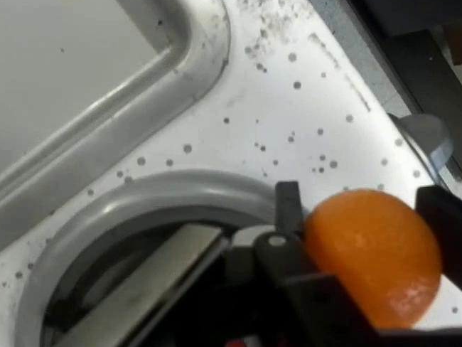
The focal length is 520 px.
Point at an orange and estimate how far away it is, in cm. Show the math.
Location: (371, 243)
Opposite edges: (328, 198), (428, 305)
Span in the image = √((428 − 328)² + (305 − 198)²) = 146 px
True span ≈ 3.8 cm
Distance from the camera = focal length × true span ÷ span in the image = 520 × 3.8 ÷ 146 = 13.5 cm
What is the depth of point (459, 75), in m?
0.794
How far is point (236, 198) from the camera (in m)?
0.202
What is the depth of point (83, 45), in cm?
24.8
